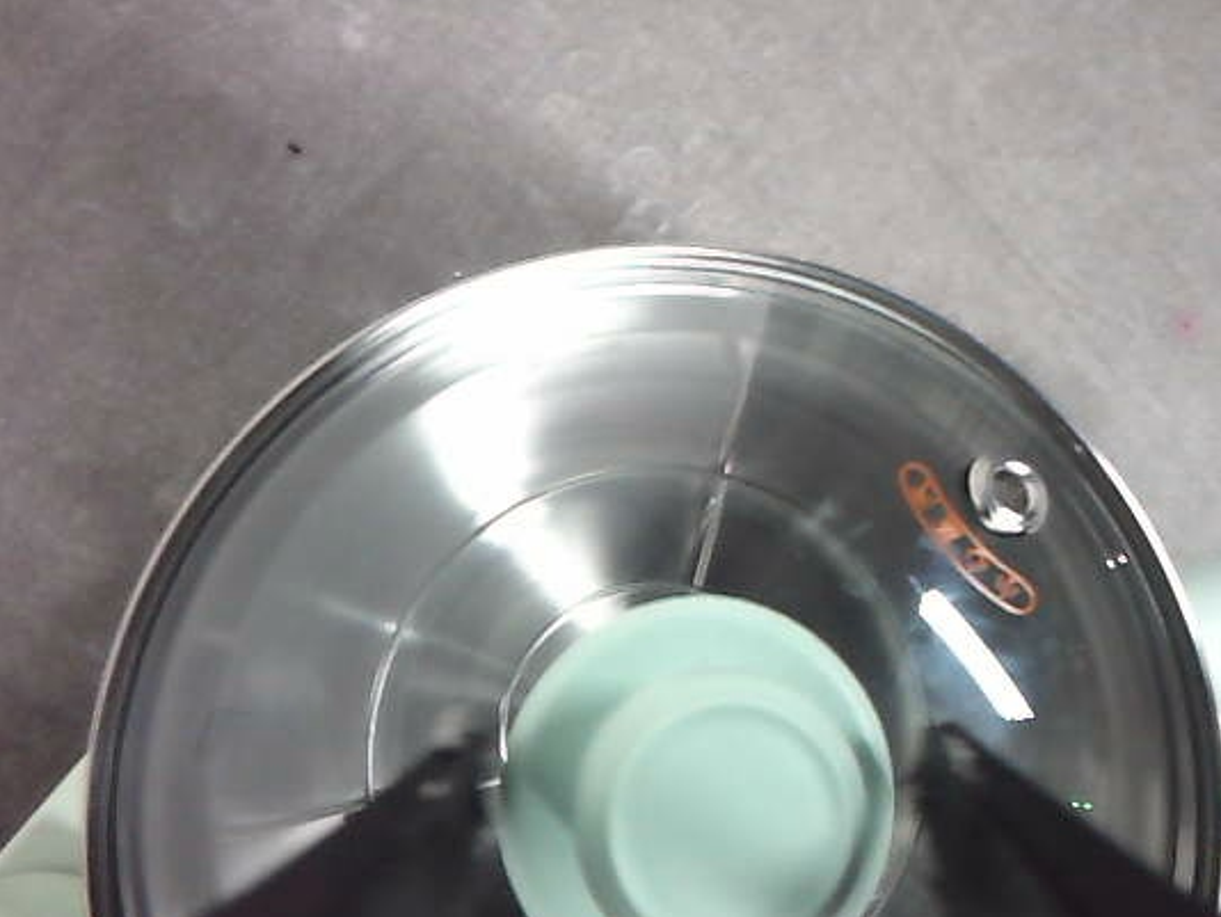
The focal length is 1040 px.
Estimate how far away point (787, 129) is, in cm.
31.8
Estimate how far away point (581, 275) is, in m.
0.15
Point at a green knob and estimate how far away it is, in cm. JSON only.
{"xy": [705, 796], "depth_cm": 10.5}
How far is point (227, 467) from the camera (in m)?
0.14
